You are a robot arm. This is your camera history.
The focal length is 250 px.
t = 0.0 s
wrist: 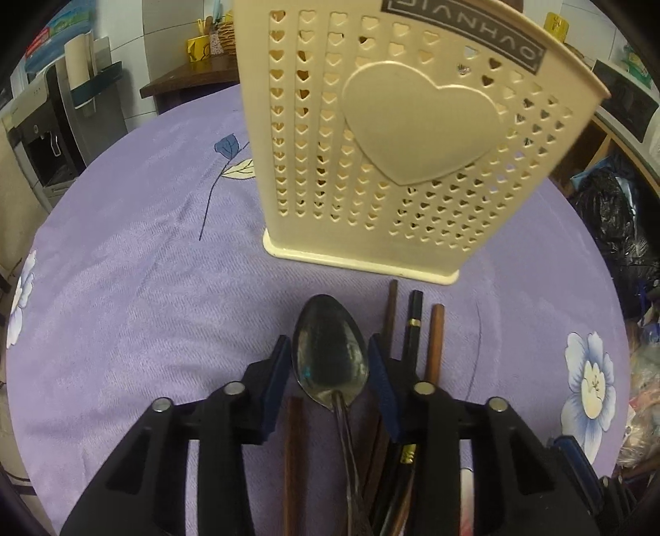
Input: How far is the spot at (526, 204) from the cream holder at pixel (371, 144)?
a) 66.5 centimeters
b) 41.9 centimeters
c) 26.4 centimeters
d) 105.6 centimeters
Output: c
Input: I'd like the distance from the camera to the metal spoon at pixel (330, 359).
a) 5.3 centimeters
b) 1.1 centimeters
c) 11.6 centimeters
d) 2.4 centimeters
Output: c
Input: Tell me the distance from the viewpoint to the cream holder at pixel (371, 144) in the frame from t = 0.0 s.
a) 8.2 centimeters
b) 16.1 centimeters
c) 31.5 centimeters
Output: a
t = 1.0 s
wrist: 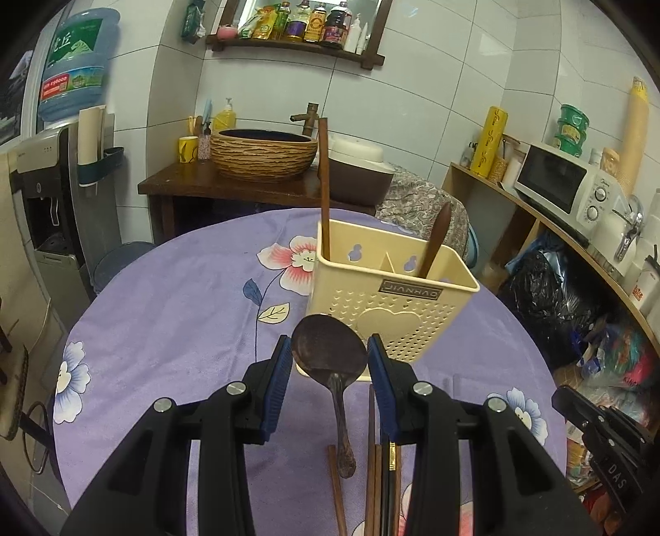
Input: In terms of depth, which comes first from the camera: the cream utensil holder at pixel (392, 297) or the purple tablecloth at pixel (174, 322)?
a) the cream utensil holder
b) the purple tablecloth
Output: a
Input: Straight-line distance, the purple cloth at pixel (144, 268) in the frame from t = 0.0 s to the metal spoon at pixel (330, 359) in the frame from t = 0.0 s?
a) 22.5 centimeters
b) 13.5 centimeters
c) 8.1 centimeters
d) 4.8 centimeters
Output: b
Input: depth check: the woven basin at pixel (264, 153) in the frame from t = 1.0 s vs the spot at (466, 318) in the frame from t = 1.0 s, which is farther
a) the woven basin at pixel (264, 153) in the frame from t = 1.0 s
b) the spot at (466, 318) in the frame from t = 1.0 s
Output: a
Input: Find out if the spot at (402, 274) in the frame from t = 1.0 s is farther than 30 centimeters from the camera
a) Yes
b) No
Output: b
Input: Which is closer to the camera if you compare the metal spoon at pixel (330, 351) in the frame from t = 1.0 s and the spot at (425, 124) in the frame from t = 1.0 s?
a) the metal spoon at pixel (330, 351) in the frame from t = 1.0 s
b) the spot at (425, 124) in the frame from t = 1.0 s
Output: a
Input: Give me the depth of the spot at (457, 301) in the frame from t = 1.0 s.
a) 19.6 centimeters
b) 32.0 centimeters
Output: a
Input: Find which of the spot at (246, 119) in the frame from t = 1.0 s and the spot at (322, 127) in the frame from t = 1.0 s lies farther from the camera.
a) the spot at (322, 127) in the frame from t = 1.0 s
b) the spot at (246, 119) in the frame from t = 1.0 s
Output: b
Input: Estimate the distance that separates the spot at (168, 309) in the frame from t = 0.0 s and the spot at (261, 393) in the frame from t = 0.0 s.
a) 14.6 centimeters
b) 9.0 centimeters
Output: b
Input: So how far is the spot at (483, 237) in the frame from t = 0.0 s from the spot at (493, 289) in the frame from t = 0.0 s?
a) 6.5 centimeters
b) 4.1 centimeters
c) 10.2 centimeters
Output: a
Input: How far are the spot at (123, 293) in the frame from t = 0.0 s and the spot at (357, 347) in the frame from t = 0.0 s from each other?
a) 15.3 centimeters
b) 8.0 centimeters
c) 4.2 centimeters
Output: a
